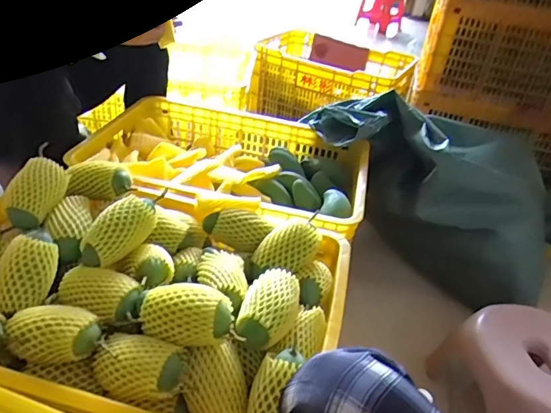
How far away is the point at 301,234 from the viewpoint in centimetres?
70.4

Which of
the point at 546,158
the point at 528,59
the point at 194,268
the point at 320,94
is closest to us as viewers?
the point at 194,268

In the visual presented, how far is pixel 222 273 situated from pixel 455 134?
876 millimetres

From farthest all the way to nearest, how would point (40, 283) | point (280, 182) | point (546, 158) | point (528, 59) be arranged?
point (546, 158) → point (528, 59) → point (280, 182) → point (40, 283)

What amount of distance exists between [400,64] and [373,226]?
0.92m

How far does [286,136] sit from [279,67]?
0.60m

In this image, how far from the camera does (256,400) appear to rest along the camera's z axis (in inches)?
20.14

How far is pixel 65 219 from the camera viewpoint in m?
0.69

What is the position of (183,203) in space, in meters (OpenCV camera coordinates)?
(-0.164, -0.005, 0.802)

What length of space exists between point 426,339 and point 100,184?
846mm

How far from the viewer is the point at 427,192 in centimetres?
101.6

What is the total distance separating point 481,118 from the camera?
1.41 meters

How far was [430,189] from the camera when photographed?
40.02 inches

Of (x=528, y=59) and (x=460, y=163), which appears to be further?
(x=528, y=59)

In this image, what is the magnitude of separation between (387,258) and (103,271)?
74.3 cm

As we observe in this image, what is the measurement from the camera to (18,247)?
0.59 metres

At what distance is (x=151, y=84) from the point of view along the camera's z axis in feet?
3.96

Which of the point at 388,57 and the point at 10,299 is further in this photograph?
the point at 388,57

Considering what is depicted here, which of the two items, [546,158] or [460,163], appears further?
[546,158]

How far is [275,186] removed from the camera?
1006 millimetres

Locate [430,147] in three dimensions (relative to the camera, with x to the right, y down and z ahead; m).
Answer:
(0.358, -0.137, 1.041)

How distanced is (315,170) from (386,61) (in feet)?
2.96

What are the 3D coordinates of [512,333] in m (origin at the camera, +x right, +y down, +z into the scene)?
(0.424, 0.228, 0.807)
